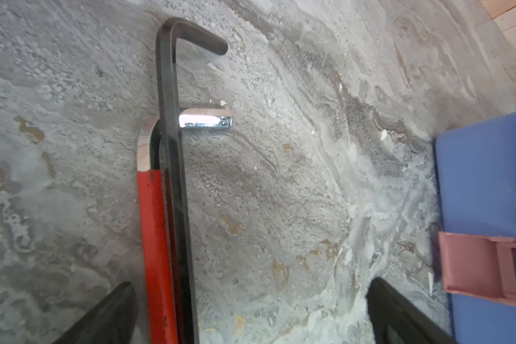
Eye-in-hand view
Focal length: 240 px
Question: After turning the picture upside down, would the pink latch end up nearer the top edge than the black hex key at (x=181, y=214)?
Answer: yes

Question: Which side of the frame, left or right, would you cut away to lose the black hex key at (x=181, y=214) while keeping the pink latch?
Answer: left

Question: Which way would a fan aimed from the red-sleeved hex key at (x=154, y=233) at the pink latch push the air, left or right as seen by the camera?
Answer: right

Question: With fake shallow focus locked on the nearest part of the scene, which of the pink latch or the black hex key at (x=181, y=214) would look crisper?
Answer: the black hex key

